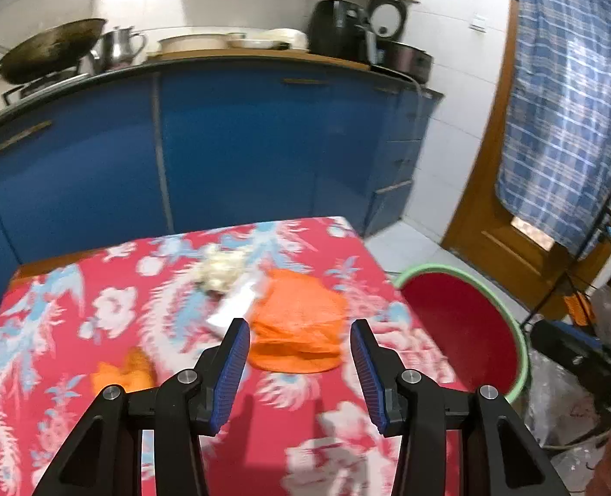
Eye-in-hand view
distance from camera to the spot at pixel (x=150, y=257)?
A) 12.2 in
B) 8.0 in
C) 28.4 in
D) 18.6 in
A

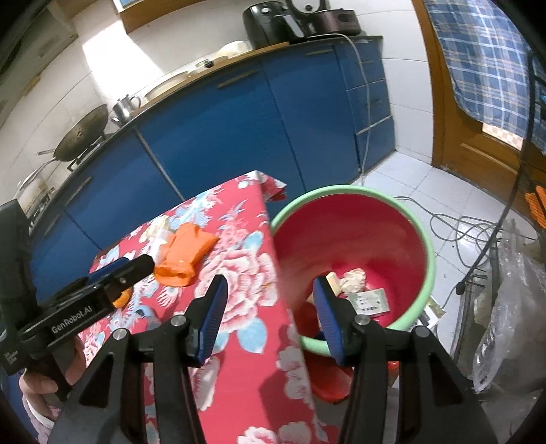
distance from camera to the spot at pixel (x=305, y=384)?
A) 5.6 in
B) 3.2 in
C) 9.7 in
A

